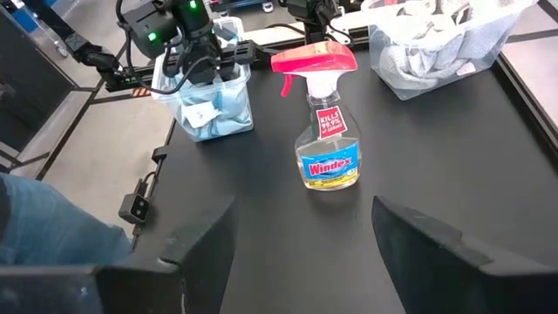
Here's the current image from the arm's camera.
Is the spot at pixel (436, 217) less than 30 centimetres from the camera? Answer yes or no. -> no
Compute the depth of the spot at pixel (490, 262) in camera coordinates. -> 6.1 centimetres from the camera.
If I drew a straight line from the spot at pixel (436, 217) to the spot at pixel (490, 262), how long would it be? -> Best guess: 43.6 centimetres.
